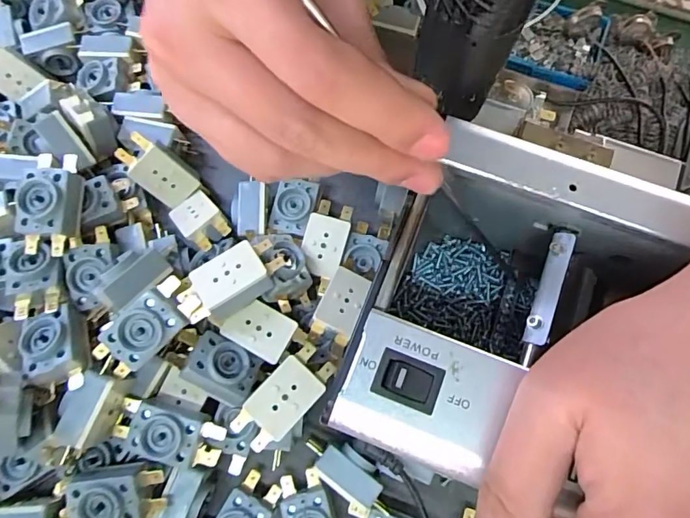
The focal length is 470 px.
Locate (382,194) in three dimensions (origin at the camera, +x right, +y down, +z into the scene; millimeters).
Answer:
(24, -41, 303)

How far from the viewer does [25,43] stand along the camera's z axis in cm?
33.0

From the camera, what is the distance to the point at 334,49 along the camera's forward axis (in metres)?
0.118

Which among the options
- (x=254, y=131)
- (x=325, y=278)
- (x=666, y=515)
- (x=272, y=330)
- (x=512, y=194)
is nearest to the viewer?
(x=666, y=515)

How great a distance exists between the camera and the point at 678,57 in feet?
1.156

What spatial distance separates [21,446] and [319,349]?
161mm

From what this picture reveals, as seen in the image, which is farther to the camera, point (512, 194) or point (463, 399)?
point (512, 194)

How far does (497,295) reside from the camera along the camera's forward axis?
23.5cm

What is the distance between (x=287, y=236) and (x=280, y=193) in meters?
0.033

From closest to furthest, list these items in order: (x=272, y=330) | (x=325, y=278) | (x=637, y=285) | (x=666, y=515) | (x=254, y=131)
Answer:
(x=666, y=515) < (x=254, y=131) < (x=637, y=285) < (x=272, y=330) < (x=325, y=278)

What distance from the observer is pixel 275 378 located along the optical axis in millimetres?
250

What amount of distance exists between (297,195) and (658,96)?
0.265 m

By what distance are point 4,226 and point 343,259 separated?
0.204m

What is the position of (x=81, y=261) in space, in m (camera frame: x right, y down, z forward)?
(-0.153, 0.001, 0.272)

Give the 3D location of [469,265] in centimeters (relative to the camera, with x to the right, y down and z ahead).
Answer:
(6.2, 0.3, 23.4)

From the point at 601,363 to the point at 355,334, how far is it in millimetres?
75

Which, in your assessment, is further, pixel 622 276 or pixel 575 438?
pixel 622 276

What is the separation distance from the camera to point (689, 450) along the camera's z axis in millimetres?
116

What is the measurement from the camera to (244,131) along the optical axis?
14.8 cm

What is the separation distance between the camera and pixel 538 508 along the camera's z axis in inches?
5.17

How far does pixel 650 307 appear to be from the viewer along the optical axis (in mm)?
143

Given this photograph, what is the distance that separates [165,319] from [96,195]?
0.098m

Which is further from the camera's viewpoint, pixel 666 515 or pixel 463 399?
pixel 463 399
